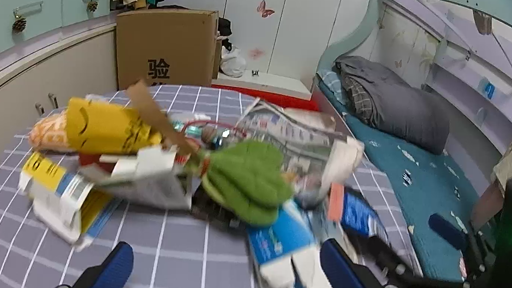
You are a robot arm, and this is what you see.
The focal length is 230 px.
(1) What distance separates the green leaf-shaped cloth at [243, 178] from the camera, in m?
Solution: Approx. 0.167 m.
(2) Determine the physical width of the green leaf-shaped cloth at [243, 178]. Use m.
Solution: Approx. 0.067 m.
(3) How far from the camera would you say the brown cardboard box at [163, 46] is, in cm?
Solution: Approx. 85.0 cm.
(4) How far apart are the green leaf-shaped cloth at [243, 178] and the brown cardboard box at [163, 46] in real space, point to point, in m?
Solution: Approx. 0.939 m.
